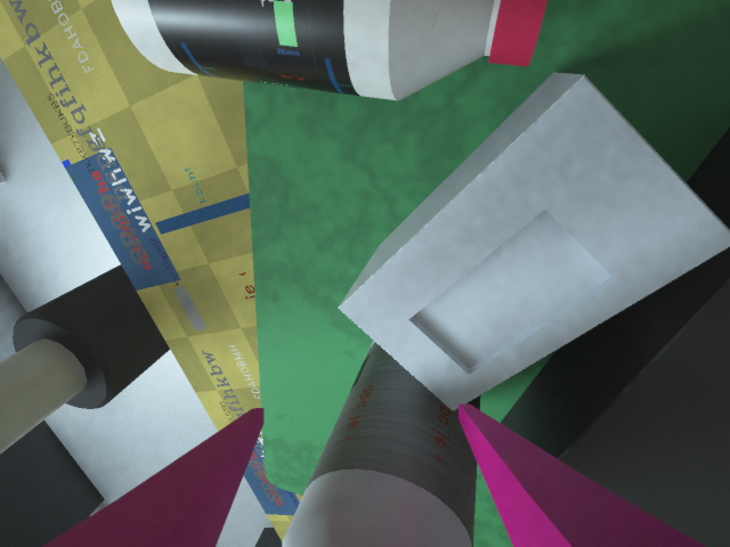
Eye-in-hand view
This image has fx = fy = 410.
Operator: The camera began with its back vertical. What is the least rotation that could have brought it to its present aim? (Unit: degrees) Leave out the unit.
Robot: 59
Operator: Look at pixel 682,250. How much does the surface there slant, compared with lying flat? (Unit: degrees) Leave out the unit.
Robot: 0
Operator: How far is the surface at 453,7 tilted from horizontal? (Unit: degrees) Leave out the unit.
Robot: 33
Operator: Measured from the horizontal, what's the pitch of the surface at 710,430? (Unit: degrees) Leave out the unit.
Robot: 0
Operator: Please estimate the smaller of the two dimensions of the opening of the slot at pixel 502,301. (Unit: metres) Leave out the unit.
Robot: 0.03
